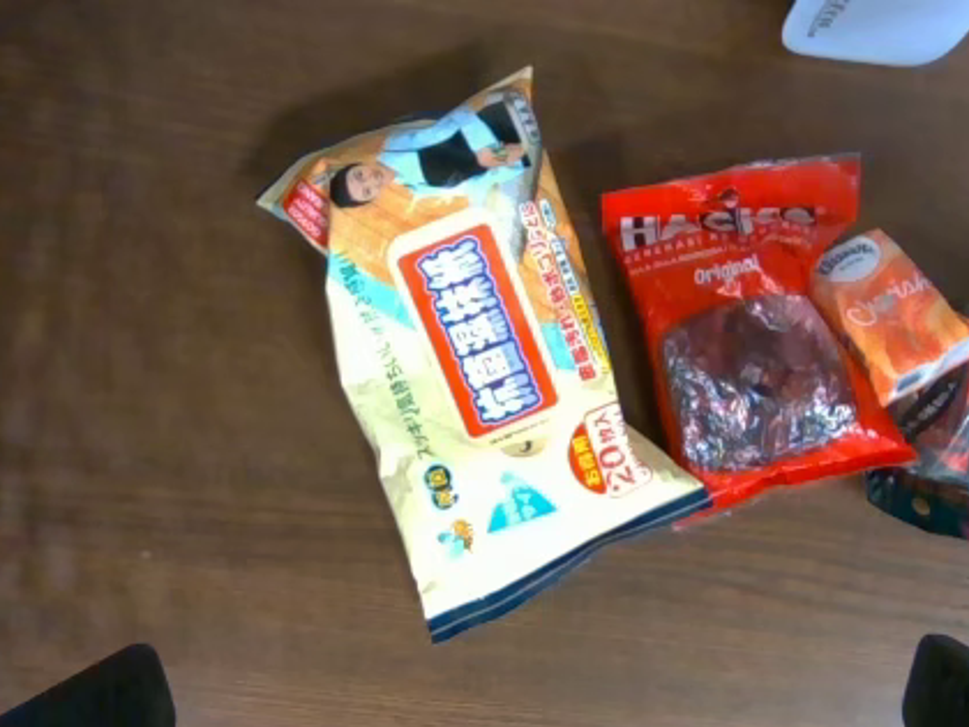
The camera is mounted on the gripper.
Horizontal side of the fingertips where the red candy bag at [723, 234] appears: right
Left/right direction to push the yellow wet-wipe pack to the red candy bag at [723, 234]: right.
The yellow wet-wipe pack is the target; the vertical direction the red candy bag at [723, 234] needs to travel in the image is down.
